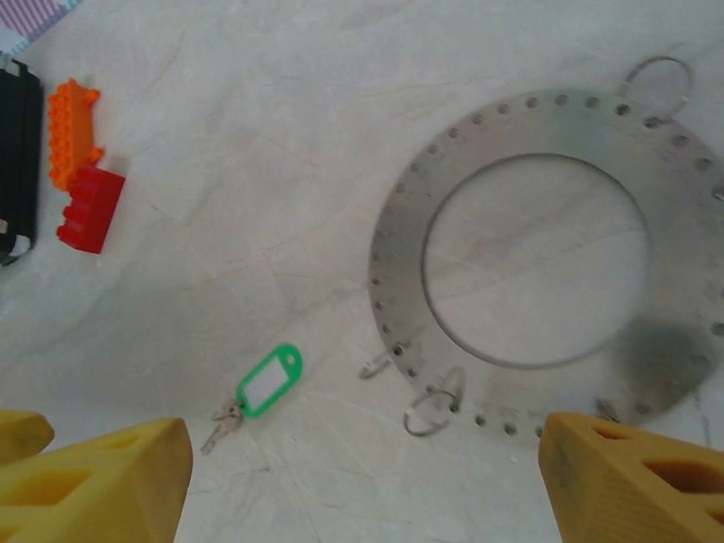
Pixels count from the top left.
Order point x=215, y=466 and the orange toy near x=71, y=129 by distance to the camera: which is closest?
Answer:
Point x=215, y=466.
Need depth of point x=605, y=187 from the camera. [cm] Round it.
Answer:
~17 centimetres.
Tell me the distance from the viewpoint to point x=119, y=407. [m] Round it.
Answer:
~0.30 metres.
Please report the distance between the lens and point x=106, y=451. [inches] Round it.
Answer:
~3 inches.
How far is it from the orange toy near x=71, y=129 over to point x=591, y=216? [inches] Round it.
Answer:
~16 inches.
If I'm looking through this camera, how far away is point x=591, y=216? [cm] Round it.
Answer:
~17 centimetres.
